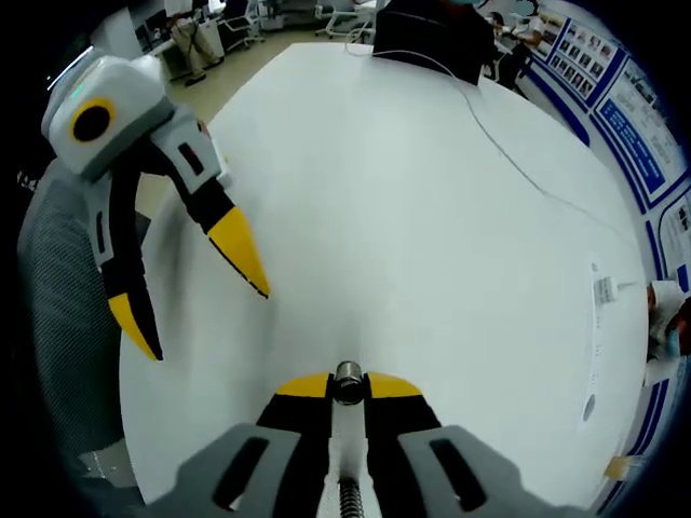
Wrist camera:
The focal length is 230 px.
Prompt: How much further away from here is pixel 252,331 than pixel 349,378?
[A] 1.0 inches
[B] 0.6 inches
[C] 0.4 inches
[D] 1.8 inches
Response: D

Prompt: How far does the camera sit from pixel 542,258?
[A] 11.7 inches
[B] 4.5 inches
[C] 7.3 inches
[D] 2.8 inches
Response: C

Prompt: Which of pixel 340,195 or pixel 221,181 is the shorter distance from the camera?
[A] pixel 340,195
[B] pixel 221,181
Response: B

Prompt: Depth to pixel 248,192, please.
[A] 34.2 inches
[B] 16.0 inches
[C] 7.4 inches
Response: C

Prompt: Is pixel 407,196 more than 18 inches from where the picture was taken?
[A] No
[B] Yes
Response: A

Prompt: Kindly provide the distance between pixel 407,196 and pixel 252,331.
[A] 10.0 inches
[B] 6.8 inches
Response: B

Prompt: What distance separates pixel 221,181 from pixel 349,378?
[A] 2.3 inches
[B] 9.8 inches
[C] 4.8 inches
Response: C

